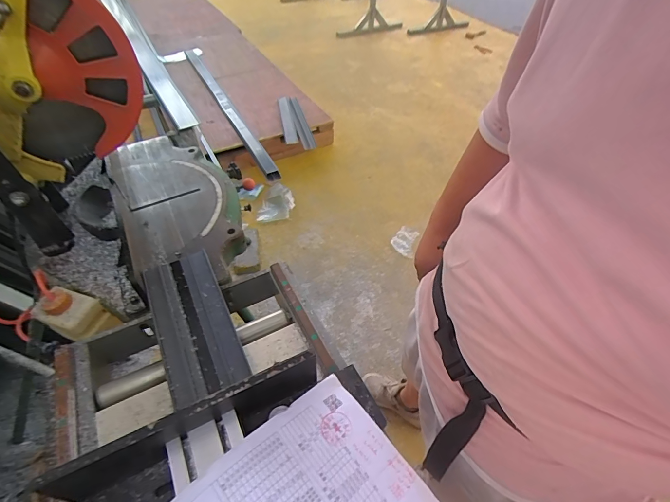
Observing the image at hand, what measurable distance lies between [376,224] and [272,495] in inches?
63.57

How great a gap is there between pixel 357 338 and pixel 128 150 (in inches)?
40.32

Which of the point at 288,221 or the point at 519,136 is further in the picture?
the point at 288,221

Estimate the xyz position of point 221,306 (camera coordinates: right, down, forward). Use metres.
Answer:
(-0.185, 0.091, 0.580)

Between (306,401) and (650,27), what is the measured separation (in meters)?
0.458

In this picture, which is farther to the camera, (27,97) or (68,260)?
(68,260)

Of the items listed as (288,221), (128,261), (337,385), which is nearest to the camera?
(337,385)

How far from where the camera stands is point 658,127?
185 mm

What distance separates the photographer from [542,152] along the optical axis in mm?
271

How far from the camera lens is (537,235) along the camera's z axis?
0.279m

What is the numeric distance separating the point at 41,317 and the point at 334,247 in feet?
4.244

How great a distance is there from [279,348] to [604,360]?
1.447ft

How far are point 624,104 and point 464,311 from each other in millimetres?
205

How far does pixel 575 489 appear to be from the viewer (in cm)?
36.4

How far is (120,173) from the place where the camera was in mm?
886

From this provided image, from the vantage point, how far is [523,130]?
291 mm

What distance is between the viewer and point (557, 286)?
0.258 m

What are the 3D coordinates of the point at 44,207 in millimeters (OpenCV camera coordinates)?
(-508, -76, 623)

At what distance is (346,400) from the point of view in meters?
0.470

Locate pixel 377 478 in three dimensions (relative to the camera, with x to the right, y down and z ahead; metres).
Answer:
(0.049, 0.265, 0.415)

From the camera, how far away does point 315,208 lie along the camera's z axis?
1955mm

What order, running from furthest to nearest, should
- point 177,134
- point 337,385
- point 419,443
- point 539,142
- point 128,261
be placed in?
point 419,443 > point 177,134 > point 128,261 > point 337,385 > point 539,142
